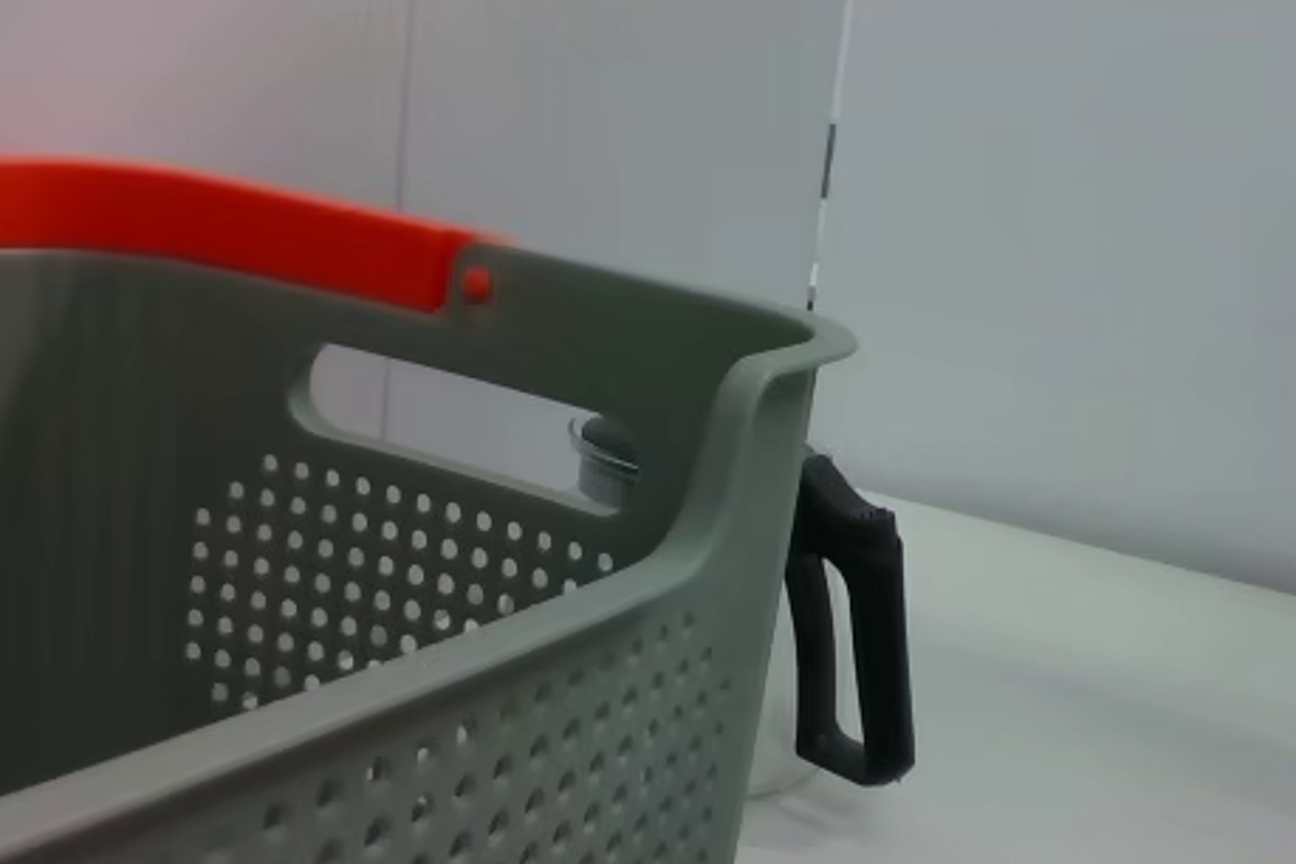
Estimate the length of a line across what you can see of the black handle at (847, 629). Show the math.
Physical size ~ 10.4 cm
Edge pixels: (838, 471), (857, 784)
Apparent size = sqrt((857 - 838)**2 + (784 - 471)**2) = 314 px
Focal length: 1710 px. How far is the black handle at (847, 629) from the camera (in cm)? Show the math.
Depth = focal length * physical size / apparent size = 1710 * 10.4 / 314 = 56.6 cm
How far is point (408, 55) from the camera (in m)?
0.618
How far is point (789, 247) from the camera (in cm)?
95.0
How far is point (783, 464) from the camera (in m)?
0.363
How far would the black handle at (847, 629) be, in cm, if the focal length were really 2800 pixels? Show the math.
Depth = focal length * physical size / apparent size = 2800 * 10.4 / 314 = 92.7 cm
